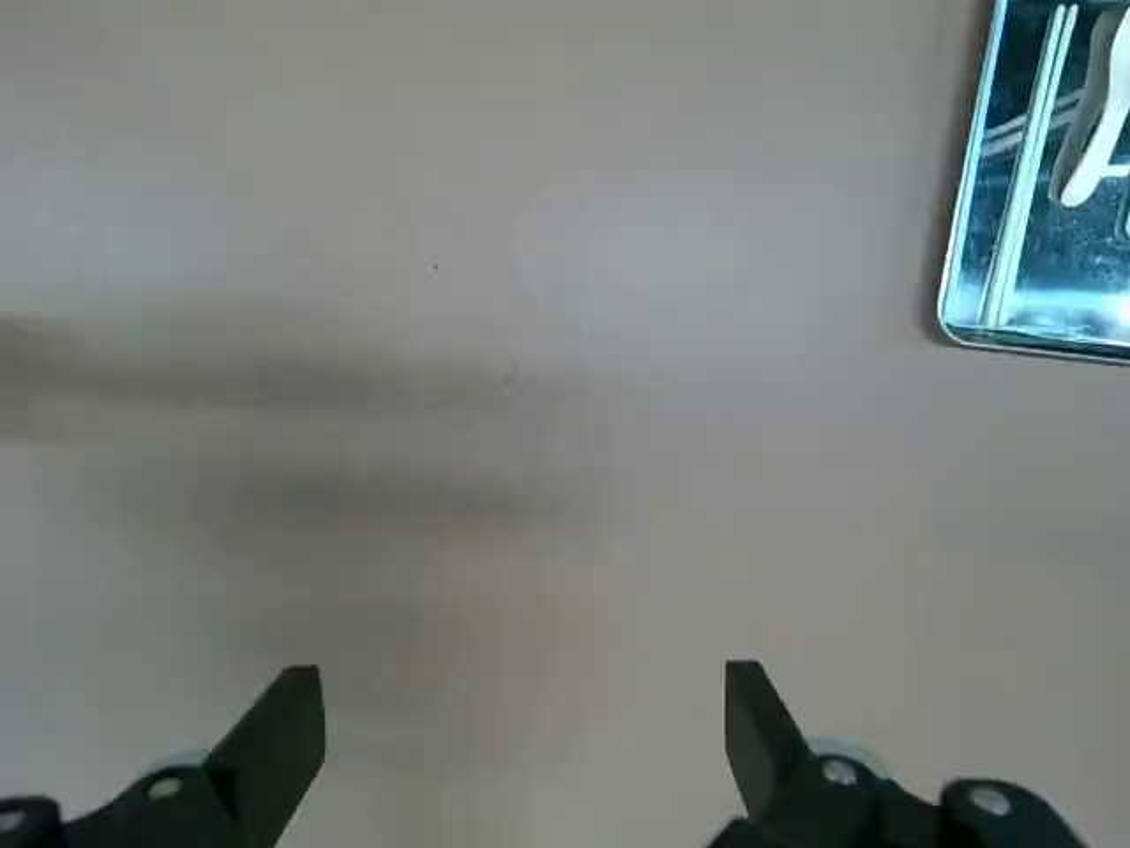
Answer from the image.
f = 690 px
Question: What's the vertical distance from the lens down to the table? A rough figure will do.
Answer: 53 centimetres

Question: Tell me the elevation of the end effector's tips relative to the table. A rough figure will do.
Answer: 39 centimetres

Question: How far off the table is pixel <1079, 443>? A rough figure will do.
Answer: 0 centimetres

